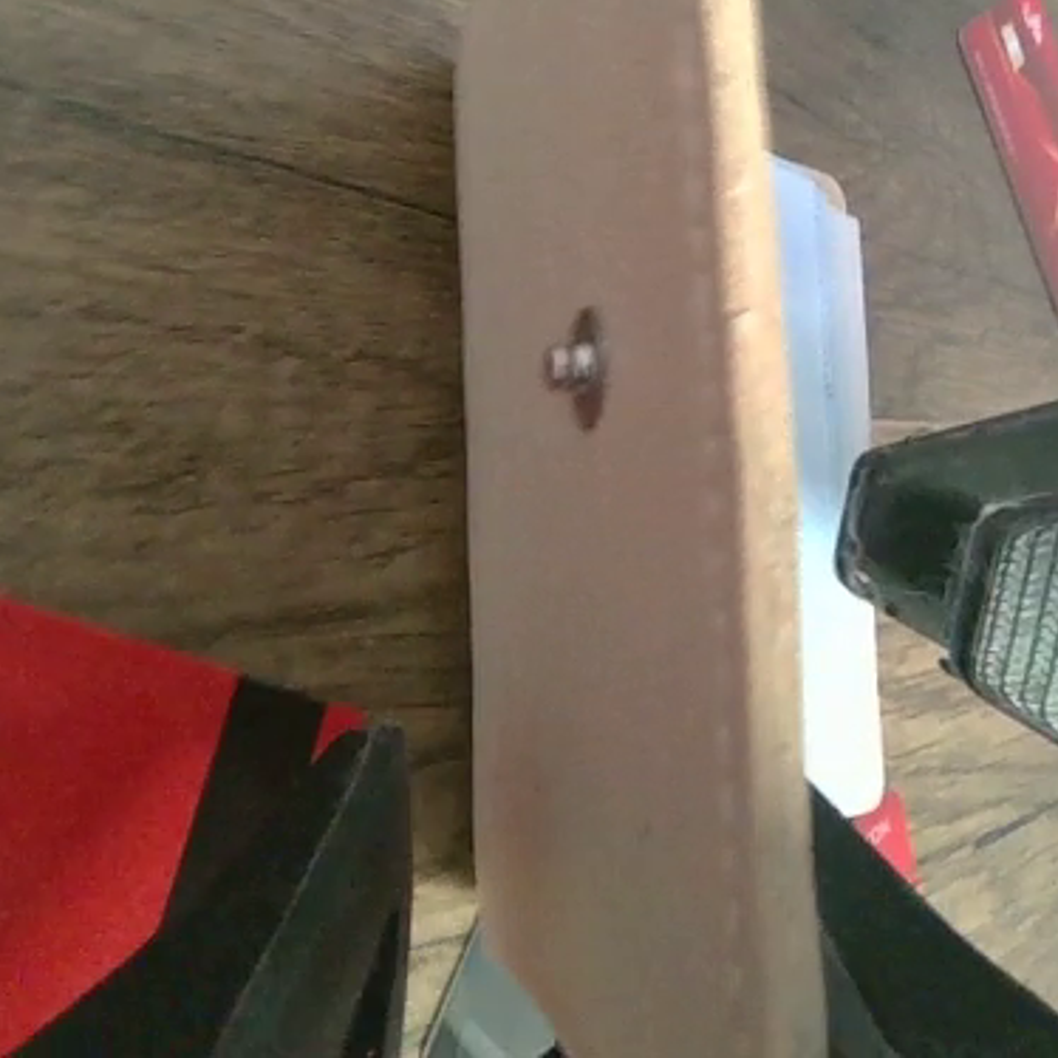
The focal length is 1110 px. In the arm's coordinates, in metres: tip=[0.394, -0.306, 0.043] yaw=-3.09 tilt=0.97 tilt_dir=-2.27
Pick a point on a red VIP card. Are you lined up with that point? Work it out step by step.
Red VIP card: pixel (1019, 74)
Where the gripper would land if lowered vertically: (550, 792)
Error right in the image: about 0.188 m
Error up in the image: about 0.145 m
Image right, in the arm's axes = (cos(yaw), sin(yaw)) = (cos(-3.09), sin(-3.09)) = (-0.999, -0.052)
Image up, in the arm's axes = (-sin(yaw), cos(yaw)) = (0.052, -0.999)
Move = error right * image right + error up * image up = 0.188 * (-0.999, -0.052) + 0.145 * (0.052, -0.999) = (-0.180, -0.155) m
Goal = tip + move = (0.394, -0.306) + (-0.180, -0.155) = (0.214, -0.461) m
Length of the move = sqrt((-0.180)^2 + (-0.155)^2) = 0.238 m
Lined up (within 0.02 m)? 0.238 >= 0.02, so no
